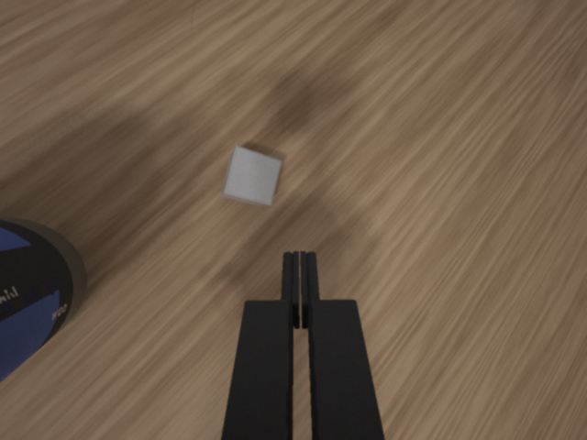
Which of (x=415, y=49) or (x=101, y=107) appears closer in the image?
(x=101, y=107)

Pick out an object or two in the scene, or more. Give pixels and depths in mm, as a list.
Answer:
- cube (250, 177): 127 mm

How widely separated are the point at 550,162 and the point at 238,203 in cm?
32.8

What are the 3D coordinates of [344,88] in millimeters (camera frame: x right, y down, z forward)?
(35, -91, 174)

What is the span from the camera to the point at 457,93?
213 mm

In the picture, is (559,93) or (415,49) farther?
(559,93)

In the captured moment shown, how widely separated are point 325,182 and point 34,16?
0.17 meters

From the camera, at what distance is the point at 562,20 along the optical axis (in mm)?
265

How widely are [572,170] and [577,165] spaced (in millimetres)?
11

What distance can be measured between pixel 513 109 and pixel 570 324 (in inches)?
10.03

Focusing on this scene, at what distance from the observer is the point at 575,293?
0.949 feet

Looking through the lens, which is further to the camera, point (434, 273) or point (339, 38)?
point (434, 273)

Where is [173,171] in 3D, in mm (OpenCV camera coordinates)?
(-65, -26, 137)

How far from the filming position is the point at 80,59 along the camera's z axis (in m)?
0.12

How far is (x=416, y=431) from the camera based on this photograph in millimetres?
207

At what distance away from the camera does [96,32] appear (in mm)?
123

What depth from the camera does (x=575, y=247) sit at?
0.29m

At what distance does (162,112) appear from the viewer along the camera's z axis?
13.4 cm
